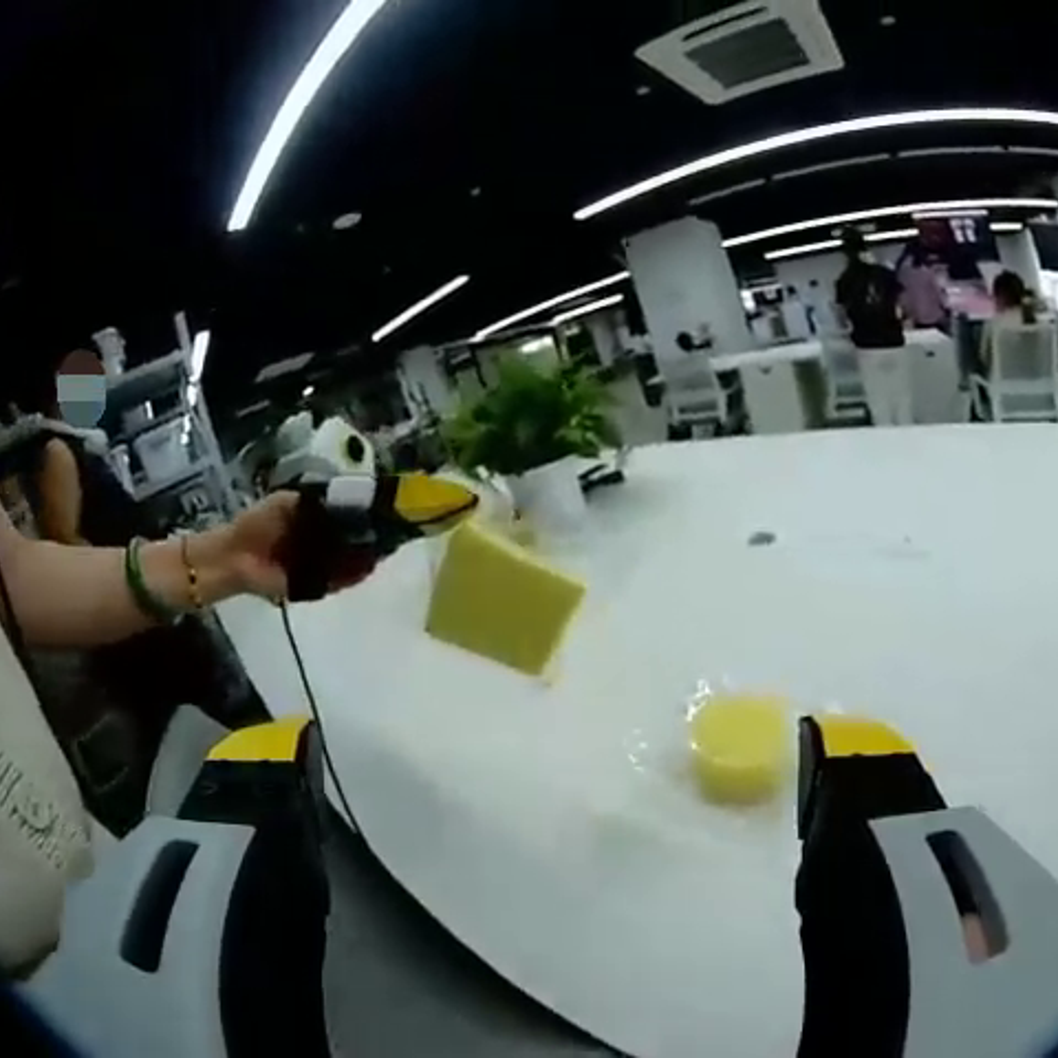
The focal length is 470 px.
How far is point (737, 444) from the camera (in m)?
1.134
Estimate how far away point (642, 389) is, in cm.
487.0
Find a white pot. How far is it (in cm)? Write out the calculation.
Location: (547, 494)
Edge pixels: (518, 512), (581, 491)
Apparent span = sqrt((581 - 518)^2 + (512 - 491)^2) = 66 px
Physical span: about 13.1 cm
Depth = focal length * physical span / apparent span = 470 * 13.1 / 66 = 93.3 cm
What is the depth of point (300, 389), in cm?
486.2
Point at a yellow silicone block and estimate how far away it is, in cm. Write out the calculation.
Location: (503, 607)
Edge pixels: (440, 572), (562, 633)
Apparent span = sqrt((562 - 440)^2 + (633 - 572)^2) = 136 px
Physical span: about 7.9 cm
Depth = focal length * physical span / apparent span = 470 * 7.9 / 136 = 27.3 cm
